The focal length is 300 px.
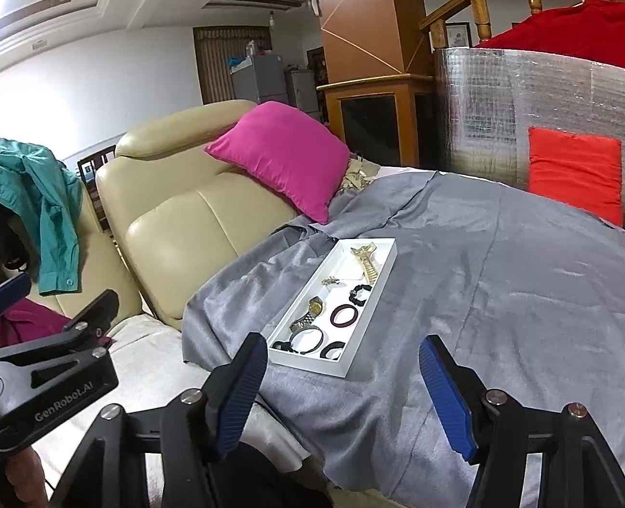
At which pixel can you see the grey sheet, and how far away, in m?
(529, 304), 0.431 m

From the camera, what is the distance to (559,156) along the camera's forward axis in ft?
2.482

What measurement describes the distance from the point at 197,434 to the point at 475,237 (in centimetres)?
76.5

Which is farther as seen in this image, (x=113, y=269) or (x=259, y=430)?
(x=113, y=269)

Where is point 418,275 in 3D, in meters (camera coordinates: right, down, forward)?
(0.214, 0.045, 0.574)

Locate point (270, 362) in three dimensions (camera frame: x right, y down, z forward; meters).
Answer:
(-0.073, 0.184, 0.480)

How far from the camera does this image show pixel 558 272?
1.566 ft

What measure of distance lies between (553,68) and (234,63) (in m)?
4.682

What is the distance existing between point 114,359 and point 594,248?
1.180m

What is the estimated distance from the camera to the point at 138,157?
2.397ft

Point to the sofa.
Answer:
(181, 228)

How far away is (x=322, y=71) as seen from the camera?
4.858 meters

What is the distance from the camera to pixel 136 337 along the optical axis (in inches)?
23.21

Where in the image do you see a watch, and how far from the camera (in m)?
[309,312], 0.546 m

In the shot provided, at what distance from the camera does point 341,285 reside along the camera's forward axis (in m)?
0.601

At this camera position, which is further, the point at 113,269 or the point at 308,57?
the point at 308,57

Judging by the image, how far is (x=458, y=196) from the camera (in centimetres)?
79.6

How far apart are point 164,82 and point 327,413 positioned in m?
4.600

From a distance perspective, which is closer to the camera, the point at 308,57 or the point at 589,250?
the point at 589,250

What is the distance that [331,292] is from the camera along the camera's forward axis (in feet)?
1.930

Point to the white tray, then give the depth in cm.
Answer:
(332, 297), 57.4 cm
